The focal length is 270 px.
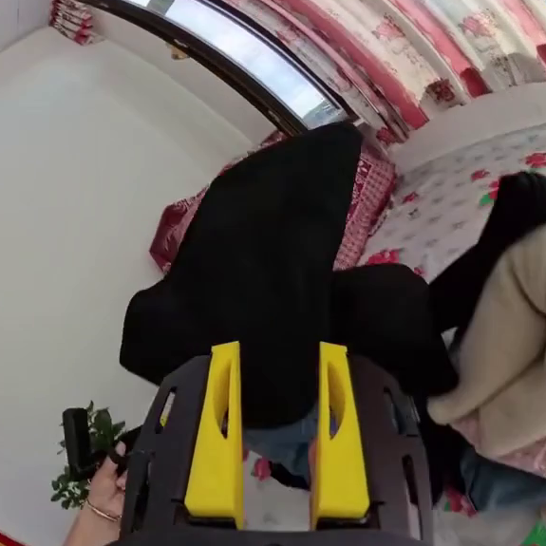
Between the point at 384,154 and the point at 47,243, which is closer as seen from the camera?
the point at 47,243

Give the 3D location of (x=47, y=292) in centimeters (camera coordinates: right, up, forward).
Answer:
(-109.3, -1.7, 103.2)

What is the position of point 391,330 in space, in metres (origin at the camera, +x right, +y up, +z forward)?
(0.175, -0.077, 0.364)

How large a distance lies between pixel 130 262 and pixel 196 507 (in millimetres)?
1442

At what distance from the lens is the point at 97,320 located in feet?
3.710

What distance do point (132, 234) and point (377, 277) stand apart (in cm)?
129.3

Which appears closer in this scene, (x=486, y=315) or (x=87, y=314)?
(x=486, y=315)

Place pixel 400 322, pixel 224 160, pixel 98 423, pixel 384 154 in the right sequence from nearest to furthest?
pixel 400 322 → pixel 98 423 → pixel 384 154 → pixel 224 160

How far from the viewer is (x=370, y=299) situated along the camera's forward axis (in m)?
0.421

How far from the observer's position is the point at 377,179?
4.422 feet

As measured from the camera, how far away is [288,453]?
0.409 m

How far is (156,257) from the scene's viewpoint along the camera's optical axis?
4.312 ft

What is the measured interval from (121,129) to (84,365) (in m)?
1.392

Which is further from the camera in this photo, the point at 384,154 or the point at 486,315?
the point at 384,154

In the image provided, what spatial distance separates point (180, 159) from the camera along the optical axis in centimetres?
159.2

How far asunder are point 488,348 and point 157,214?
153.9 cm

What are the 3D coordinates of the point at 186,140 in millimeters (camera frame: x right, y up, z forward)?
(-539, 897, 1647)

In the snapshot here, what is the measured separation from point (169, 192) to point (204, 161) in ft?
1.120

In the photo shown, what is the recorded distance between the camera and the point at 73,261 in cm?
113.8

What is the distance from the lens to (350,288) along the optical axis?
465 millimetres

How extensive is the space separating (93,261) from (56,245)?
224 millimetres

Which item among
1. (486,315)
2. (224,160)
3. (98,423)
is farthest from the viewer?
(224,160)

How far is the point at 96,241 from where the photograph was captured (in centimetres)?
122.3
